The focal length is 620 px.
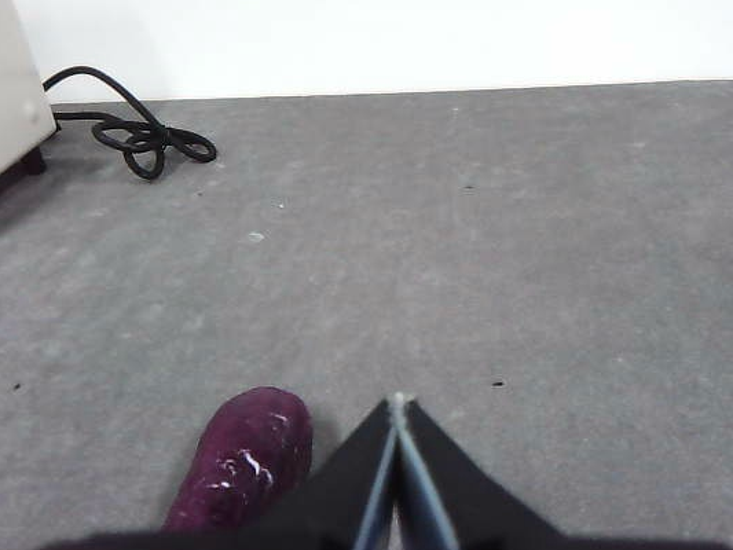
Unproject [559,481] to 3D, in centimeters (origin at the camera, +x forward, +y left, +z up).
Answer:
(25.4, -8.1, -8.7)

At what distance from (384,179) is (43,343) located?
0.291m

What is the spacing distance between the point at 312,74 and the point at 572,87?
31.2 centimetres

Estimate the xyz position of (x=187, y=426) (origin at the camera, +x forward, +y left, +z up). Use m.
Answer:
(0.298, 0.085, -0.072)

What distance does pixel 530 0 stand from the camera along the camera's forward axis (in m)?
0.693

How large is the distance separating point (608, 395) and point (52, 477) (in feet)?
0.843

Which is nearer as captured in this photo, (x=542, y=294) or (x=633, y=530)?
(x=633, y=530)

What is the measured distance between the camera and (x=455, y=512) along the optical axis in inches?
3.25

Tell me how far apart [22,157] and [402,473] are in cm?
57.5

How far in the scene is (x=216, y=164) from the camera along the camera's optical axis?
58.9cm

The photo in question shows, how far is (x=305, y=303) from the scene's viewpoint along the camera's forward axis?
381 mm

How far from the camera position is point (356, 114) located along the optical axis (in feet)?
2.285

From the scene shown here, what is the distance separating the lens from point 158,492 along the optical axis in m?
0.267

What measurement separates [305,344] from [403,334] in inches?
2.16

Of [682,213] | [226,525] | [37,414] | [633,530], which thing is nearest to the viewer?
[226,525]

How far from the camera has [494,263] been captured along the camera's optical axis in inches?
16.01

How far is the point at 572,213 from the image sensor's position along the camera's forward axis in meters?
0.459

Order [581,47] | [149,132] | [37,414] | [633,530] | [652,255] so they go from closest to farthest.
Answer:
[633,530]
[37,414]
[652,255]
[149,132]
[581,47]

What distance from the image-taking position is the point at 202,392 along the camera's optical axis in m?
0.319

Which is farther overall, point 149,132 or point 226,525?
point 149,132

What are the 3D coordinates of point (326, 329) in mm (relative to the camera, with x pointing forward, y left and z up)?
(358, 23, -31)

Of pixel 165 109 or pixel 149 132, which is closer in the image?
pixel 149 132

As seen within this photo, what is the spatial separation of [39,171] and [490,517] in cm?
60.9
